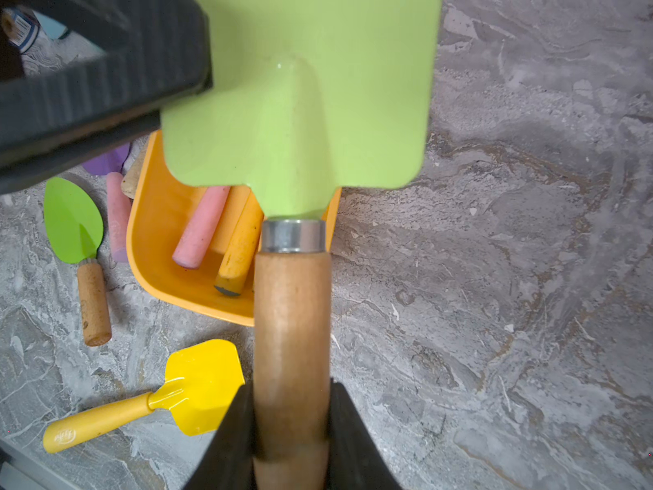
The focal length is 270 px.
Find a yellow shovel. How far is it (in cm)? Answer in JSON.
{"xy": [203, 375], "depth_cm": 25.2}
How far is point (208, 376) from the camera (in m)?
0.250
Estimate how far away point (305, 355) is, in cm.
7.5
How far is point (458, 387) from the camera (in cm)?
21.0
